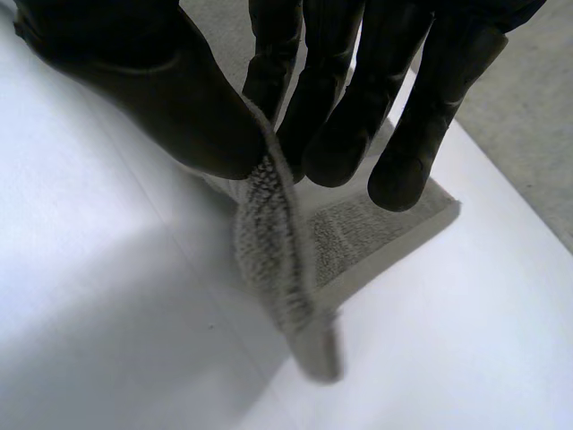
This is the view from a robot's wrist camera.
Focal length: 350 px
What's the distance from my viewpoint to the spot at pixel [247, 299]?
Maybe 21.8 cm.
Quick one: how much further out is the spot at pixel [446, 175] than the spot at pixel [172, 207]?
It's 23.1 cm farther away.
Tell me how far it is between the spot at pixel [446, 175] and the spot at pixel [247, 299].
About 34.9 cm, straight-line.
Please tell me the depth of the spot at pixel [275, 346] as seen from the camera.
21.1 cm or so.
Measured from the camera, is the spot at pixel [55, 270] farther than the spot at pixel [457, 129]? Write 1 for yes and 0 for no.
0
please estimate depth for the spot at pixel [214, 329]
19.8 cm from the camera.
